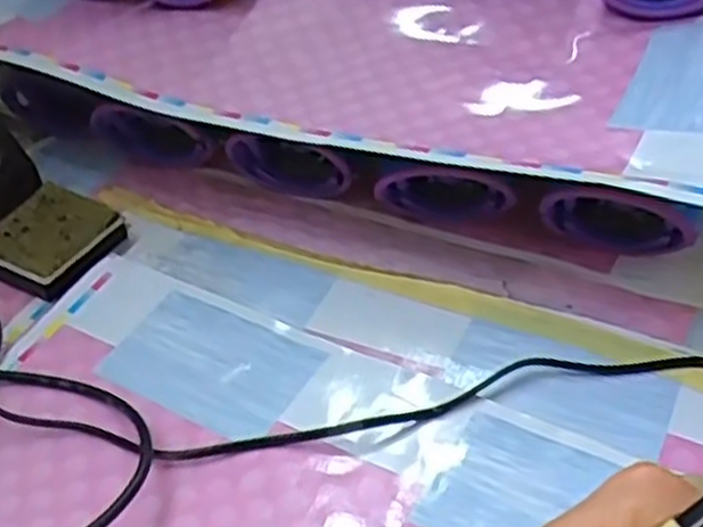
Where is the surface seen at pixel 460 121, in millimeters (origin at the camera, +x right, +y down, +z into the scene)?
(59, -77, 480)

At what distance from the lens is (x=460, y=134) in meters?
0.471

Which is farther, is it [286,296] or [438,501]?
[286,296]

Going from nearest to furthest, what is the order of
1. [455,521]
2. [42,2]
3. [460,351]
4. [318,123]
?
1. [455,521]
2. [460,351]
3. [318,123]
4. [42,2]

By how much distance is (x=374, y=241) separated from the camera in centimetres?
53.3

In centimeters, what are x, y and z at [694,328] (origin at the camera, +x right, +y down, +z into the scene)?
(17.5, 3.3, 45.3)

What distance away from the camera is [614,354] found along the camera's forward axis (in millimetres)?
444

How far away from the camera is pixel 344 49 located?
554mm

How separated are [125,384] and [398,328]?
147 mm

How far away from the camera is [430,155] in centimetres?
45.9

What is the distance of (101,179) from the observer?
61.0cm

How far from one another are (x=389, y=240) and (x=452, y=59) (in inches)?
4.50

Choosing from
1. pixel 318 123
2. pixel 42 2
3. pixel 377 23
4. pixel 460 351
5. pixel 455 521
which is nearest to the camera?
pixel 455 521

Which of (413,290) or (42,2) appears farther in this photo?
(42,2)

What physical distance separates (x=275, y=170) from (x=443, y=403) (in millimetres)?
210

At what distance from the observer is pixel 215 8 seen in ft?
1.928

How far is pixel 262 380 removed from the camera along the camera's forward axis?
0.455 meters

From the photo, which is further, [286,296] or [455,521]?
[286,296]

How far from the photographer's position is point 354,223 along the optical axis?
1.807 feet

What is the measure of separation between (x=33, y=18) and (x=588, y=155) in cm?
39.4

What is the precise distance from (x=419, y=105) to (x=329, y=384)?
168mm

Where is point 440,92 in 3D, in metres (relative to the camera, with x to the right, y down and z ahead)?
(0.051, -0.097, 0.510)

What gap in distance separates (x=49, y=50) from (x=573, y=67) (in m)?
0.328
